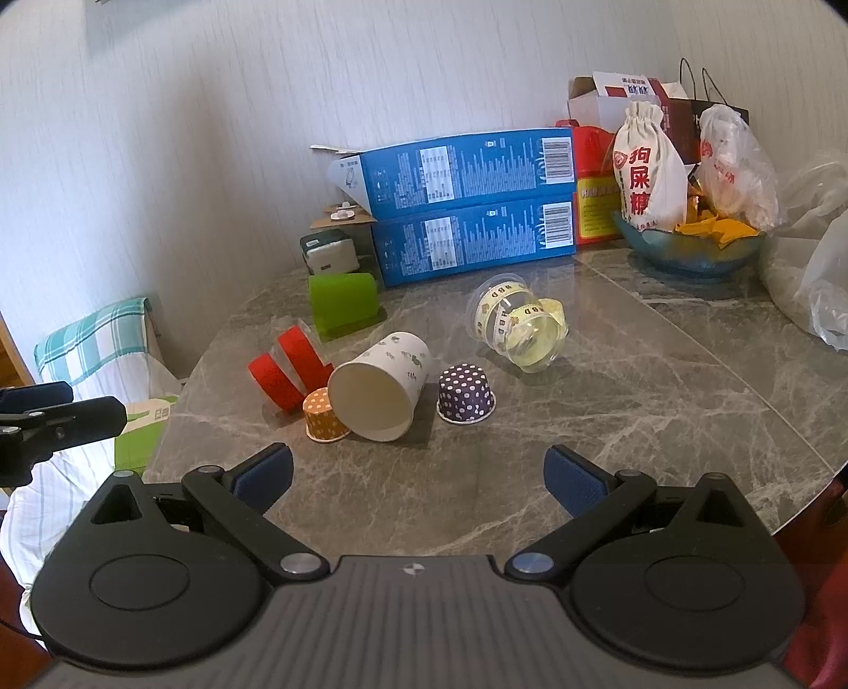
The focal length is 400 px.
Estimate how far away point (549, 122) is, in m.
0.726
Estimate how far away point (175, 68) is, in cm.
54.2
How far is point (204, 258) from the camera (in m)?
0.766
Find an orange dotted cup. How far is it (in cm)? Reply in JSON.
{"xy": [322, 424], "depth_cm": 32.1}
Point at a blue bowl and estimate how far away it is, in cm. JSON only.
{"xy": [672, 252], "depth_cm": 42.1}
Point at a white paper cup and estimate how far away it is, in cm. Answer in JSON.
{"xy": [375, 391], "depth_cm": 29.4}
